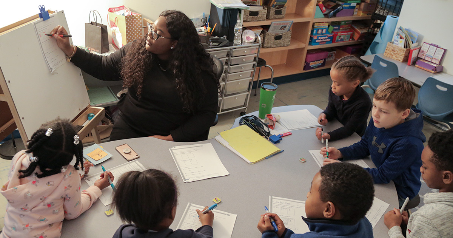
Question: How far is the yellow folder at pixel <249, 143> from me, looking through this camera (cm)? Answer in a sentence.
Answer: From the lens, the yellow folder at pixel <249, 143> is about 168.1 cm away.

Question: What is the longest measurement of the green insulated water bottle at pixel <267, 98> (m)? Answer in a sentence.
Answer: Measured end to end, the green insulated water bottle at pixel <267, 98> is approximately 0.181 m.

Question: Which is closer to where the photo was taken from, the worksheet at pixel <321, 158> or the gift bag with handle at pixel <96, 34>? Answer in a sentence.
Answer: Between the worksheet at pixel <321, 158> and the gift bag with handle at pixel <96, 34>, the lens is nearest to the worksheet.

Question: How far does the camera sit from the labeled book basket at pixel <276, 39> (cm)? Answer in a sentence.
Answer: The labeled book basket at pixel <276, 39> sits 331.0 cm from the camera.

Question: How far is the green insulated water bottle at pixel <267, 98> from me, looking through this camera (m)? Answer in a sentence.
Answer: Relative to the camera, the green insulated water bottle at pixel <267, 98> sits at a depth of 1.883 m.

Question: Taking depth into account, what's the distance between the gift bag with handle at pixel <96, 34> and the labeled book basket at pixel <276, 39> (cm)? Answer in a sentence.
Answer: The straight-line distance between the gift bag with handle at pixel <96, 34> and the labeled book basket at pixel <276, 39> is 157.8 cm.

